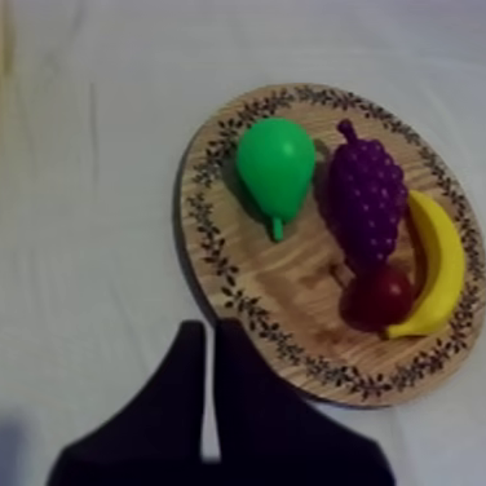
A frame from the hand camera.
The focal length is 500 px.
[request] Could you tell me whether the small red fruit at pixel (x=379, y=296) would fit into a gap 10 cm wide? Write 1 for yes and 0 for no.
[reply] 1
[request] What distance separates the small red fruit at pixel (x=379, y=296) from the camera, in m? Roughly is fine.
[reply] 0.39
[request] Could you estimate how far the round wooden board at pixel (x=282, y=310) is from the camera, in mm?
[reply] 405
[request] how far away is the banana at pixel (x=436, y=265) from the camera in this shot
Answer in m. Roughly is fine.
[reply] 0.43
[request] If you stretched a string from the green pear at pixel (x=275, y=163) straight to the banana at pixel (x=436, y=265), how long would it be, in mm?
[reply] 181
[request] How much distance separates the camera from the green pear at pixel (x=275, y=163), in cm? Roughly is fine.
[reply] 40
